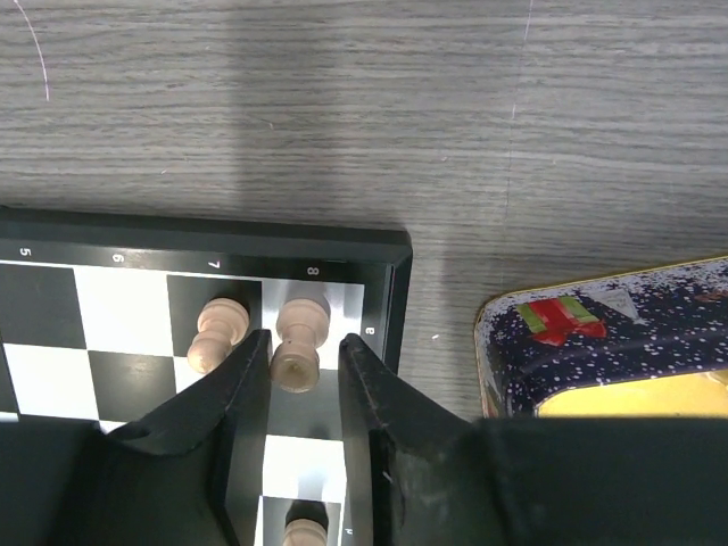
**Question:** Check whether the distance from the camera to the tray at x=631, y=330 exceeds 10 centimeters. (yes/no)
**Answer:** yes

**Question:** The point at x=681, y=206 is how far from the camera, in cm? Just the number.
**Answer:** 16.7

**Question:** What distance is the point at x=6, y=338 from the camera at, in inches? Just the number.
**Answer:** 6.4

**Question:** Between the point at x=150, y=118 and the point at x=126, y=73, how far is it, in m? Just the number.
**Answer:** 0.015

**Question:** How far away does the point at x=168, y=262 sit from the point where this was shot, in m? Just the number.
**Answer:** 0.153

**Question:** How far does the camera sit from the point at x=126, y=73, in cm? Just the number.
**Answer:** 14.4

